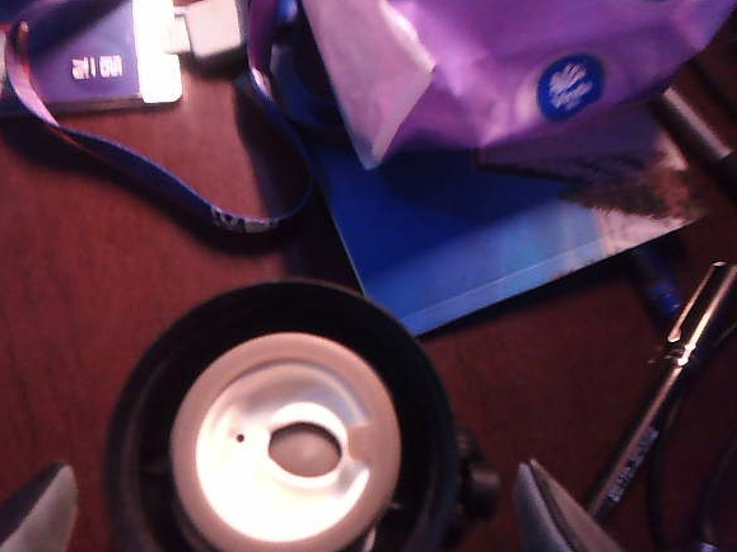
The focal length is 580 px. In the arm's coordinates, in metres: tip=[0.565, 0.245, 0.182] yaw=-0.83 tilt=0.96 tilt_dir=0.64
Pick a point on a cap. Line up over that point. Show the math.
Cap: pixel (287, 439)
Where the gripper would land: (294, 471)
Offset right in the image ~ -0.002 m
Offset up in the image ~ 0.006 m
Image right, in the arm's axes = (cos(yaw), sin(yaw)) = (cos(-0.83), sin(-0.83)) = (0.675, -0.738)
Image up, in the arm's axes = (-sin(yaw), cos(yaw)) = (0.738, 0.675)
Move = offset right * image right + offset up * image up = -0.002 * (0.675, -0.738) + 0.006 * (0.738, 0.675) = (0.003, 0.006) m
New position = tip + move = (0.565, 0.245) + (0.003, 0.006) = (0.568, 0.251) m
Distance to move = sqrt(0.003**2 + 0.006**2) = 0.007 m
Lined up before moving (within 0.02 m)? 0.007 < 0.02, so yes
